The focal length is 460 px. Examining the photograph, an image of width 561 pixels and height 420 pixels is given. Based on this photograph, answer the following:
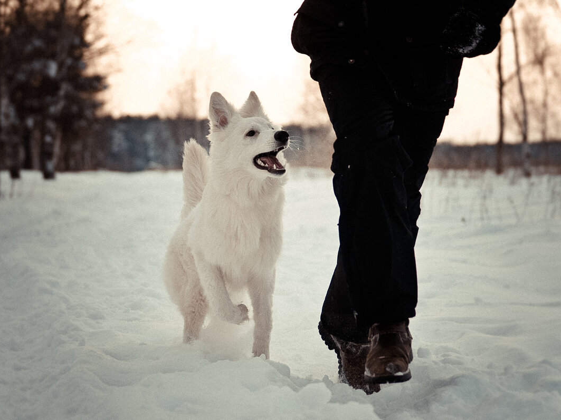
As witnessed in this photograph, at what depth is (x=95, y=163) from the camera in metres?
51.7

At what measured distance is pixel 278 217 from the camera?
276 cm

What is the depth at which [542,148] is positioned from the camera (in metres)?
31.8

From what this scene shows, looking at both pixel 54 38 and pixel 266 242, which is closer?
pixel 266 242

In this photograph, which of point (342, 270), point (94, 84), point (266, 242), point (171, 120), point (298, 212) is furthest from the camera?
point (171, 120)

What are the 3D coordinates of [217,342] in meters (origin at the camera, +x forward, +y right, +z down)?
(2.95, -0.40, 0.84)

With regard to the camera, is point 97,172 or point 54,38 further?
point 97,172

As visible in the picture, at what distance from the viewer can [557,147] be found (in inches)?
1244

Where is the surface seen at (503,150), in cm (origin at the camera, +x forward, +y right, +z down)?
(1894, 915, -243)

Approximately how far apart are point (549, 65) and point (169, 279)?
1262 inches

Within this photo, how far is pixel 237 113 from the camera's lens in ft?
9.88

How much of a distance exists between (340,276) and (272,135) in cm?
97

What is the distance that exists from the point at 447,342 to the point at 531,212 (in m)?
5.77

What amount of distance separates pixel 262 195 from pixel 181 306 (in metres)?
0.96

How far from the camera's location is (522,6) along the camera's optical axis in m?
17.0

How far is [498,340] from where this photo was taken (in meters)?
2.35

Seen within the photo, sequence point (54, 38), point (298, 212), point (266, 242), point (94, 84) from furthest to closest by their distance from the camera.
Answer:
point (94, 84)
point (54, 38)
point (298, 212)
point (266, 242)

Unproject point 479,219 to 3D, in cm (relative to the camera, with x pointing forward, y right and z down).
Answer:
(732, 316, 15)

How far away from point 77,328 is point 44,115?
1810 centimetres

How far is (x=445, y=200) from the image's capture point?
9604 mm

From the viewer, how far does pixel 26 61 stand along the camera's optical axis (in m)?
20.1

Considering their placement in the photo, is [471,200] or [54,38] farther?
[54,38]

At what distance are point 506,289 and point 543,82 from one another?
1259 inches
